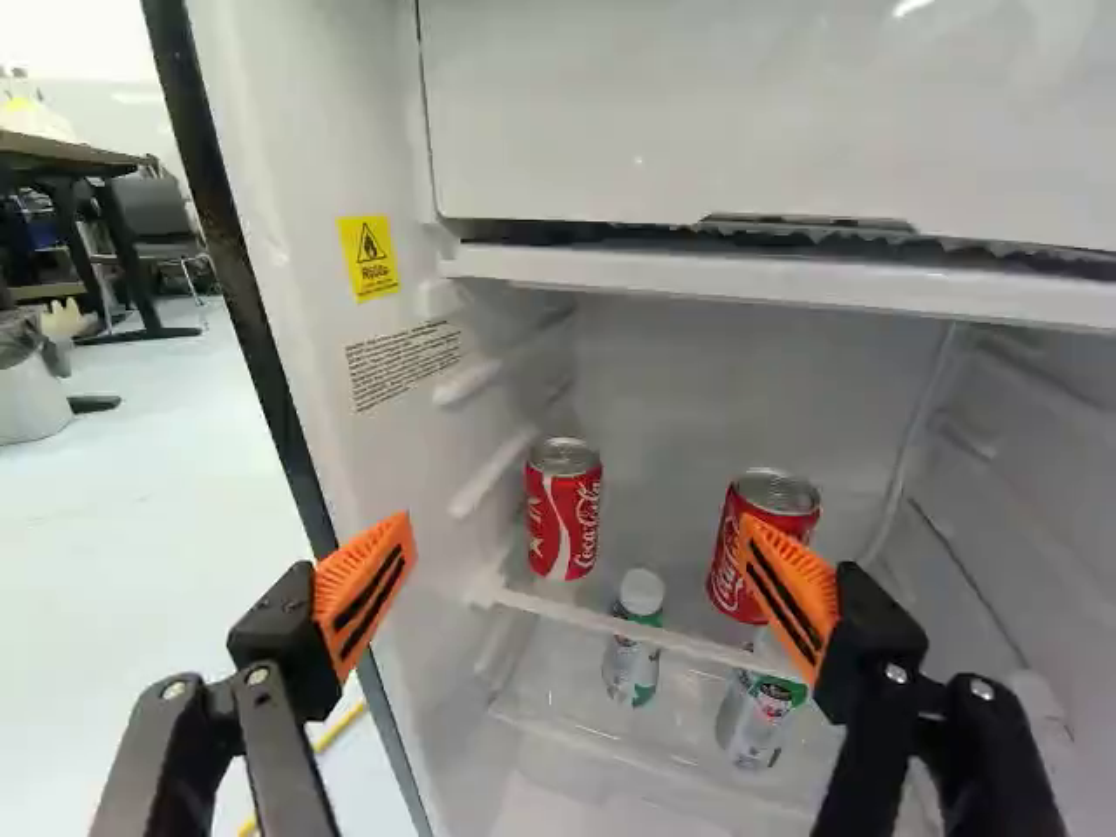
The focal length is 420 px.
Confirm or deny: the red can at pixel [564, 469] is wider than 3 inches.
No

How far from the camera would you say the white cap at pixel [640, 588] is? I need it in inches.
14.7 inches

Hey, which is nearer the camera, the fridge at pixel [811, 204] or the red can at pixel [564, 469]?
The fridge

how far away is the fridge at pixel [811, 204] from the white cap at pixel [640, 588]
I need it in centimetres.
31.1 centimetres

